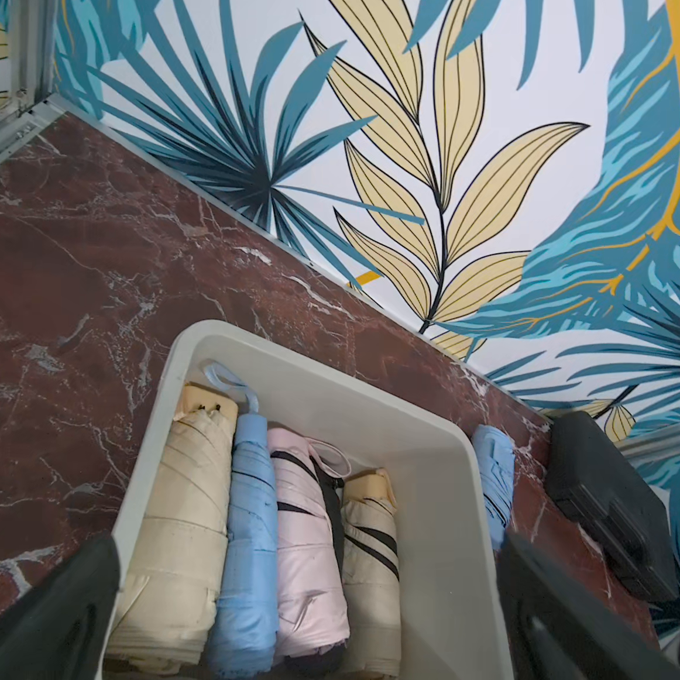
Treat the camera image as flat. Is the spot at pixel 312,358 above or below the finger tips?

In the camera image, the spot at pixel 312,358 is above the finger tips.

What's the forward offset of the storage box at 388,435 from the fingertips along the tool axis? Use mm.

234 millimetres.

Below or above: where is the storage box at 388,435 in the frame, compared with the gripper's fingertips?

In the frame, the storage box at 388,435 is above the gripper's fingertips.

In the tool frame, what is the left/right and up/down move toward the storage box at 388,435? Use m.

Move 0.08 metres to the right and 0.17 metres down.

